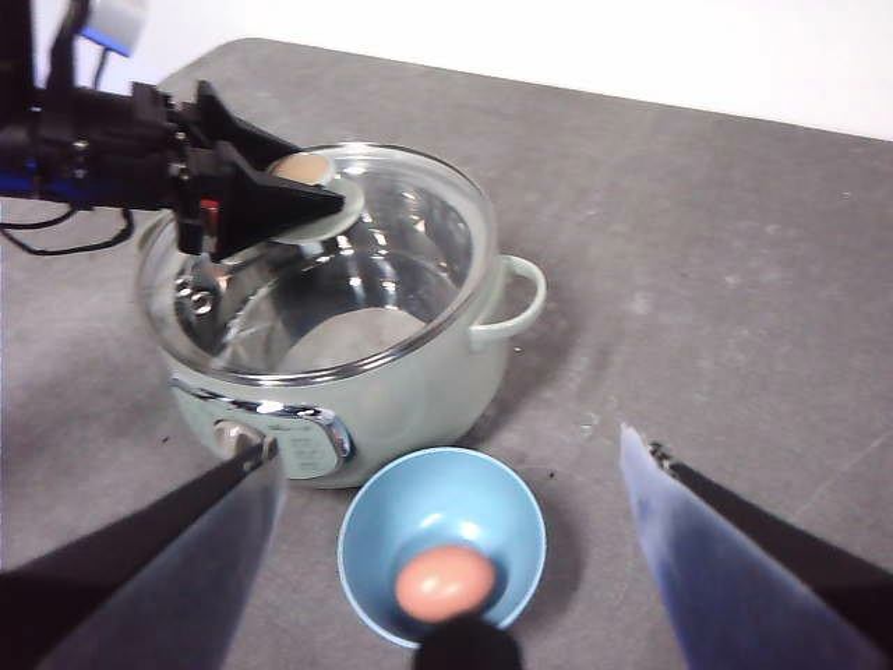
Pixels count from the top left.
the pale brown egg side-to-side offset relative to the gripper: left 0.2 inches
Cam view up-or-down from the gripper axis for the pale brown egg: down
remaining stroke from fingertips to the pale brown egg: 6.8 inches
